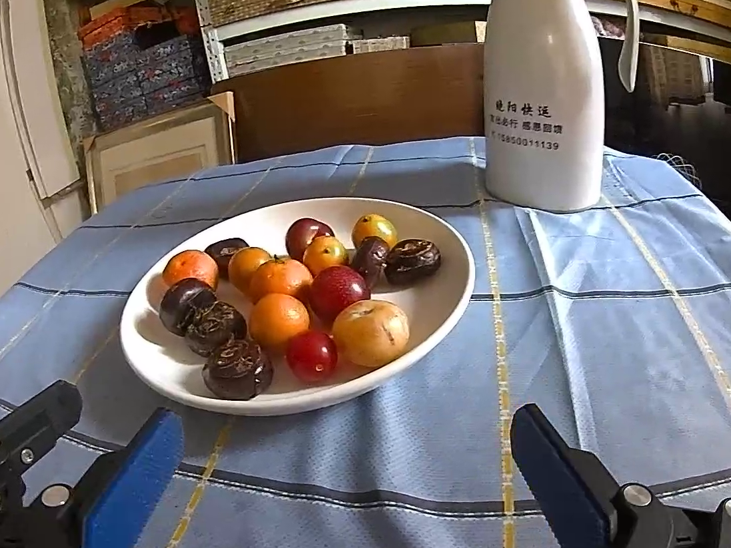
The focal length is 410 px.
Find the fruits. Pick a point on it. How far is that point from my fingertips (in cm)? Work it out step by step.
Where the fingertips would meet: pixel (352, 407), depth ~ 12.9 cm
Fruits: pixel (291, 301), depth ~ 24.6 cm
Ahead = object depth - fingertip depth = 24.6 - 12.9 = 11.7 cm
Right of the fingertips ~ -3.5 cm
Down from the fingertips ~ -3.3 cm
Straight-line distance = sqrt(ahead**2 + right**2 + down**2) = sqrt(11.7**2 + (-3.5)**2 + (-3.3)**2) = 12.7 cm
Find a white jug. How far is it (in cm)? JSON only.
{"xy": [543, 94], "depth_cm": 32.8}
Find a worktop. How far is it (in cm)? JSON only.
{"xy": [647, 373], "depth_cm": 19.9}
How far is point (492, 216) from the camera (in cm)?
38.9
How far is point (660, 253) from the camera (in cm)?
29.3
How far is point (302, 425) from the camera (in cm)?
21.8
